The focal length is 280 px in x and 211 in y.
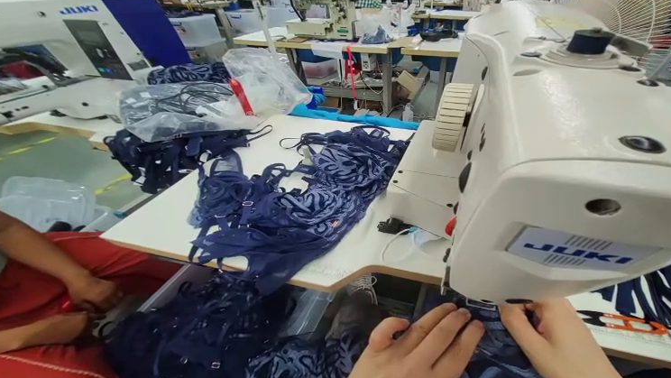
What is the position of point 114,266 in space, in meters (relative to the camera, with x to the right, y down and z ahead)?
(-0.597, 0.289, 0.921)

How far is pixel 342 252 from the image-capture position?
466 mm

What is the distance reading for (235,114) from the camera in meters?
0.820

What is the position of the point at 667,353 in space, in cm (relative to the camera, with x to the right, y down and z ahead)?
(41.3, 27.4, 27.2)

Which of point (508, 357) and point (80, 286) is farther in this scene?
point (80, 286)

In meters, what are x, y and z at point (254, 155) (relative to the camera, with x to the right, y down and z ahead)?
(-0.185, -0.105, 0.743)

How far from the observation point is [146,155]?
79.1 centimetres

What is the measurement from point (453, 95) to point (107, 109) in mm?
1144

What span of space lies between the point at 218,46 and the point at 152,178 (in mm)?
4430

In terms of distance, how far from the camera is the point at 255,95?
2.940ft

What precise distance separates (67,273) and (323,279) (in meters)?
0.771

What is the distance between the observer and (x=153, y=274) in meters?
0.943

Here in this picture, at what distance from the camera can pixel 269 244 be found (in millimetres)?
467

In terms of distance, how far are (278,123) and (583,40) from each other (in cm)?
77.4

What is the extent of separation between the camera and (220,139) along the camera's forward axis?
741 mm

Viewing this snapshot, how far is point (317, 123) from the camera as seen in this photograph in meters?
0.826

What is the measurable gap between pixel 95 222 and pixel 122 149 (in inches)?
30.30

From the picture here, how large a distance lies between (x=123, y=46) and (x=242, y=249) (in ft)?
2.993

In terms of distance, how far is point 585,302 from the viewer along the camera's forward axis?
333 mm
